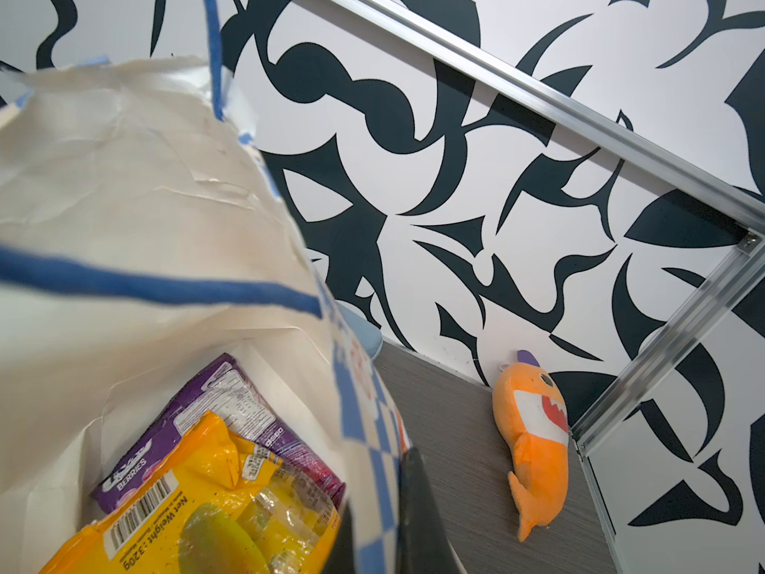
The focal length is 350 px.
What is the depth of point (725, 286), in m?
0.512
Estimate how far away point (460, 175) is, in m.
0.521
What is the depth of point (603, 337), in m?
0.596
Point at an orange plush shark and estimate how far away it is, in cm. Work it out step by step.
Location: (530, 409)
Edges: (510, 448), (568, 436)
Size in the image = sqrt((568 - 510)^2 + (448 - 436)^2) = 59 px
Physical size: about 8.4 cm
Depth = focal length * physical size / size in the image = 350 * 8.4 / 59 = 49.8 cm
